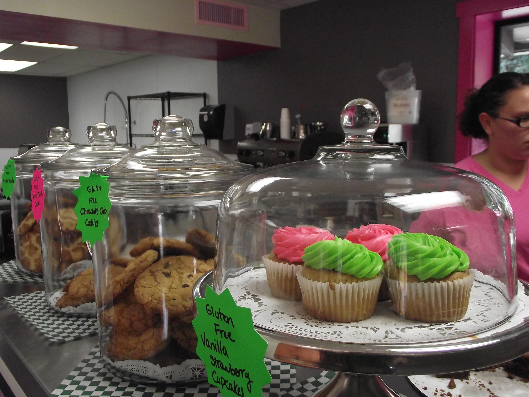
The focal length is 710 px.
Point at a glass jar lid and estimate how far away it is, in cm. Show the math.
Position in the image: (175, 159)
Endpoints: (94, 170), (252, 167)
Apparent size = √((252 - 94)² + (170 - 167)²) = 158 px
True size ≈ 17.3 cm
Distance = focal length · true size / apparent size = 710 · 17.3 / 158 = 77.7 cm
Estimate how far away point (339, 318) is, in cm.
63.9
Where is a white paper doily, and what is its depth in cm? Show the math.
Position in the image: (377, 323)
Endpoints: (235, 300), (527, 306)
Apparent size = √((527 - 235)² + (306 - 300)²) = 292 px
True size ≈ 26.0 cm
Distance = focal length · true size / apparent size = 710 · 26.0 / 292 = 63.2 cm
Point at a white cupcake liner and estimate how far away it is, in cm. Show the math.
Position in the image: (431, 299)
Endpoints: (392, 300), (469, 298)
Apparent size = √((469 - 392)² + (300 - 298)²) = 77 px
True size ≈ 7.0 cm
Distance = focal length · true size / apparent size = 710 · 7.0 / 77 = 64.5 cm
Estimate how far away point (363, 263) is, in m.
0.661
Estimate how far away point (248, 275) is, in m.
0.727
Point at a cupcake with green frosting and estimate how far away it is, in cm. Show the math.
Position in the image: (428, 278)
Endpoints: (394, 236), (459, 318)
Apparent size = √((459 - 394)² + (318 - 236)²) = 105 px
True size ≈ 9.8 cm
Distance = focal length · true size / apparent size = 710 · 9.8 / 105 = 66.3 cm
